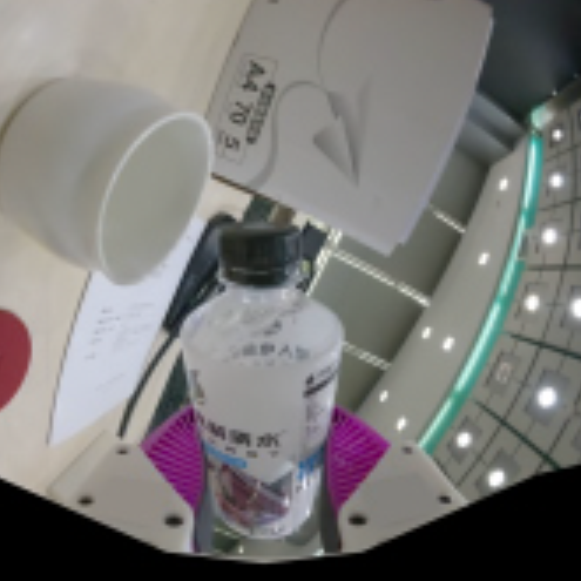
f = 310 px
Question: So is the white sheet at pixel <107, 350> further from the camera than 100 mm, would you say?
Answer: yes

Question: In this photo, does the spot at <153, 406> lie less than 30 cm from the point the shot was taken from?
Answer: no

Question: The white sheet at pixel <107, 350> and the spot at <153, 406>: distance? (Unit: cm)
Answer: about 35.8 cm

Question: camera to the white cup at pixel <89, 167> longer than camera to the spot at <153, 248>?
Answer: no

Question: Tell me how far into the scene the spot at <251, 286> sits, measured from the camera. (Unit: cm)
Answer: about 9.5 cm

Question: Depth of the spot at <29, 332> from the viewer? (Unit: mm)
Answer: about 159 mm

